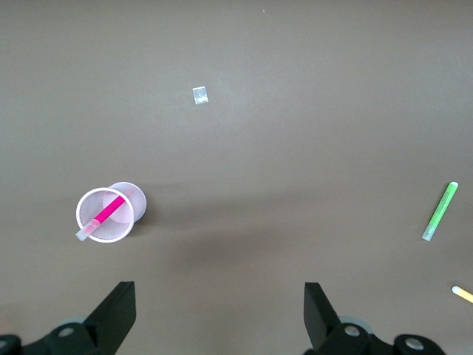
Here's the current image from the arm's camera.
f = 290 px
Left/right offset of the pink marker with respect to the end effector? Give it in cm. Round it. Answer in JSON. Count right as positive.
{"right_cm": -23}
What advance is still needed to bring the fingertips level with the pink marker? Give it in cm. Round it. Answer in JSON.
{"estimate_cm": 28}
